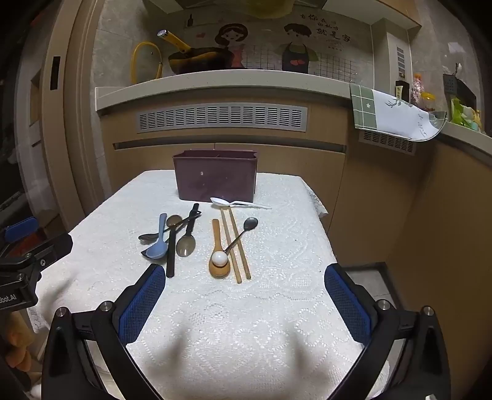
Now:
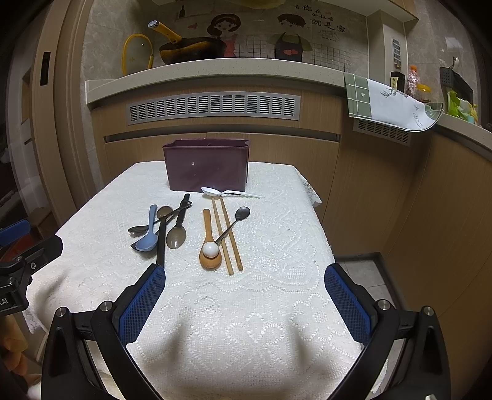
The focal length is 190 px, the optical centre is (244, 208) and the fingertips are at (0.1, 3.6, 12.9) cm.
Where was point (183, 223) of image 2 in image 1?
[192, 232]
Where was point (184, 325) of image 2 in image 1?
[194, 330]
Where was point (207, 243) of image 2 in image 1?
[216, 252]
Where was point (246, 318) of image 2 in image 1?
[253, 324]
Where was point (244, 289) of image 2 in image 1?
[252, 297]
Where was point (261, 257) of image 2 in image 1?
[269, 266]
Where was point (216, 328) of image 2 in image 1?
[225, 333]
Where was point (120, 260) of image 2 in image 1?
[130, 266]
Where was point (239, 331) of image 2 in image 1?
[246, 336]
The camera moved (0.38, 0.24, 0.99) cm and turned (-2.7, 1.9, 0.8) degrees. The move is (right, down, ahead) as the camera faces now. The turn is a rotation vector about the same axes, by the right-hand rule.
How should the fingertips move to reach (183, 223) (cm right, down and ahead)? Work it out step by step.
In image 1: (192, 232)
Lens distortion: small
Corrected for the turn = (192, 232) rotated by (2.7, -1.9, -0.8) degrees = (186, 224)
Disparity in x = 186 − 183 = 3 px, too small to triangulate
Depth by eye ≈ 31.5 cm
Right of the camera ≈ -10.6 cm
Down from the camera ≈ 2.6 cm
Offset = (right, down, depth) − fingertips = (-10.6, 2.6, 31.5) − (0.1, 3.6, 12.9) = (-10.7, -1.0, 18.6) cm
Is that point where the fingertips would close? no
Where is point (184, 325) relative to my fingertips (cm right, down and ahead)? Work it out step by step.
In image 1: (194, 330)
Lens distortion: too large to triangulate
Depth by eye ≈ 16.2 cm
Right of the camera ≈ -6.2 cm
Down from the camera ≈ 12.1 cm
Offset = (right, down, depth) − fingertips = (-6.2, 12.1, 16.2) − (0.1, 3.6, 12.9) = (-6.3, 8.5, 3.3) cm
Is that point where the fingertips would close? no
